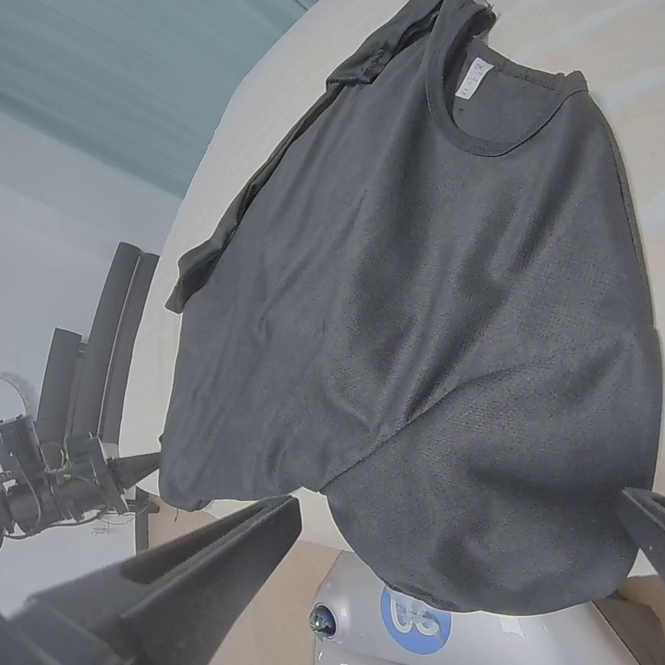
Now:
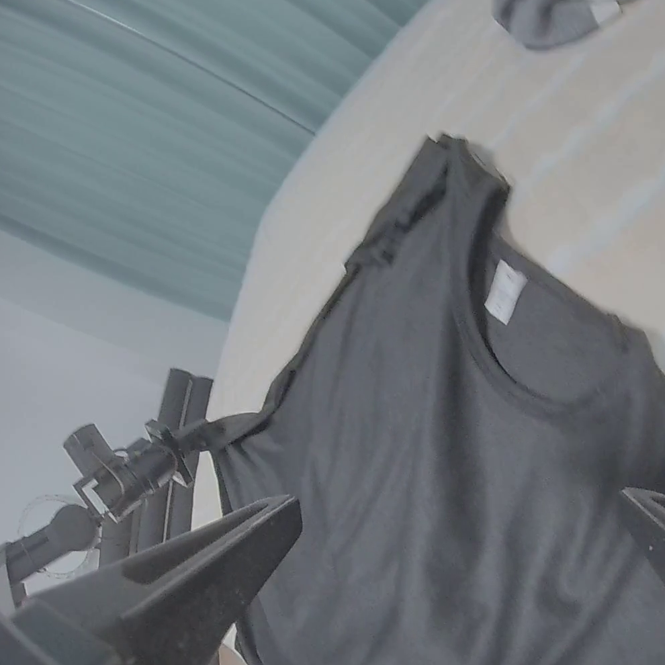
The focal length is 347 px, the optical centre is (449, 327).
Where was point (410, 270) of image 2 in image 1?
[390, 79]
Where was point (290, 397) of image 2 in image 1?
[251, 209]
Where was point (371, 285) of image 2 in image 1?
[349, 100]
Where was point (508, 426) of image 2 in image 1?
[457, 165]
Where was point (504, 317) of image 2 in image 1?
[468, 95]
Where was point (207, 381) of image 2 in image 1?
[156, 255]
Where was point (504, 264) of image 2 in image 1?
[476, 59]
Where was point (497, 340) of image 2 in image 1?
[459, 112]
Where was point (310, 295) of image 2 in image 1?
[284, 126]
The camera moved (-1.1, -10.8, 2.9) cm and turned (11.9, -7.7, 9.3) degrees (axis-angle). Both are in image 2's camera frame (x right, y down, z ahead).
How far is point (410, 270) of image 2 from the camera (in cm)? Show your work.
Match in image 1: (390, 79)
Lens distortion: too large to triangulate
Depth ≈ 29.4 cm
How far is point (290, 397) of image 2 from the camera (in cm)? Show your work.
Match in image 1: (251, 209)
Lens distortion: too large to triangulate
Depth ≈ 40.5 cm
